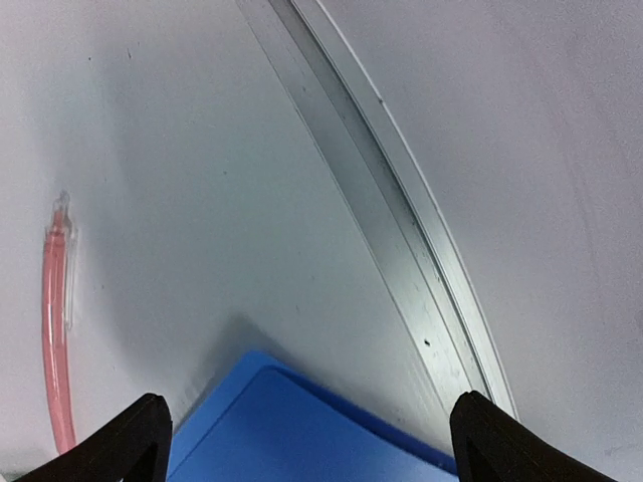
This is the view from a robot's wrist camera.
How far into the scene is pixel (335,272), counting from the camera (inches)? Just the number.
5.2
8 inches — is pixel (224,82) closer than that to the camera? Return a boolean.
true
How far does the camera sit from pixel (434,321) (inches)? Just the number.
5.5
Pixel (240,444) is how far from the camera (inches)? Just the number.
5.3
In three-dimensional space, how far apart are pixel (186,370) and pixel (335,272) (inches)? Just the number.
3.0
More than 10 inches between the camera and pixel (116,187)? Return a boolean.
false
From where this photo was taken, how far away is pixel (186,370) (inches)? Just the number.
5.2
